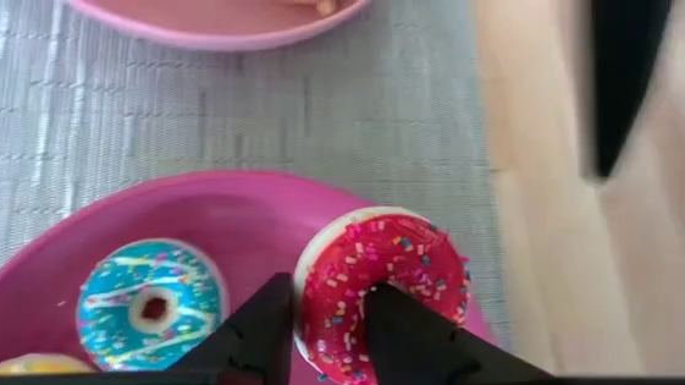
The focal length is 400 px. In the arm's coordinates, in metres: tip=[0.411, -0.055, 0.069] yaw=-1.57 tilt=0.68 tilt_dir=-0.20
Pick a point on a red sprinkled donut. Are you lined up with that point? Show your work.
Red sprinkled donut: pixel (342, 285)
Spot straight below the gripper: (334, 292)
Error right in the image ≈ -0.003 m
Error up in the image ≈ -0.001 m
Image right, in the arm's axes = (cos(yaw), sin(yaw)) = (cos(-1.57), sin(-1.57)) = (0.001, -1.000)
Image up, in the arm's axes = (-sin(yaw), cos(yaw)) = (1.000, 0.001)
Move = error right × image right + error up × image up = -0.003 × (0.001, -1.000) + (-0.001) × (1.000, 0.001) = (-0.001, 0.003) m
Target = tip + move = (0.411, -0.055) + (-0.001, 0.003) = (0.410, -0.052) m
Length of the move = √((-0.001)² + 0.003²) = 0.003 m
Lined up (within 0.02 m)? 0.003 < 0.02, so yes
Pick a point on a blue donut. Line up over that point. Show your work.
Blue donut: pixel (152, 303)
Spot straight below the gripper: (334, 292)
Error right in the image ≈ -0.056 m
Error up in the image ≈ 0.000 m
Image right, in the arm's axes = (cos(yaw), sin(yaw)) = (cos(-1.57), sin(-1.57)) = (0.001, -1.000)
Image up, in the arm's axes = (-sin(yaw), cos(yaw)) = (1.000, 0.001)
Move = error right × image right + error up × image up = -0.056 × (0.001, -1.000) + 0.000 × (1.000, 0.001) = (0.000, 0.056) m
Target = tip + move = (0.411, -0.055) + (0.000, 0.056) = (0.411, 0.001) m
Length of the move = √(0.000² + 0.056²) = 0.056 m
Lined up already (within 0.02 m)? 0.056 ≥ 0.02, so no
